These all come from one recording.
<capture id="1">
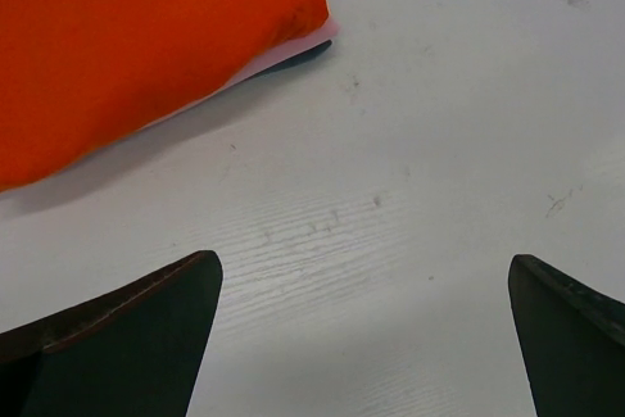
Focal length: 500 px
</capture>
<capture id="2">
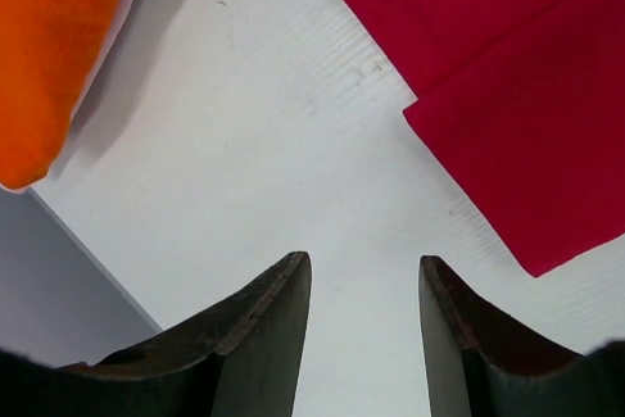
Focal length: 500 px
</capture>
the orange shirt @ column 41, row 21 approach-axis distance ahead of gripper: 10 cm
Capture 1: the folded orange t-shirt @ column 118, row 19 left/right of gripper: Left
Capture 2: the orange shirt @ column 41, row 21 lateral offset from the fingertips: Left 13 cm
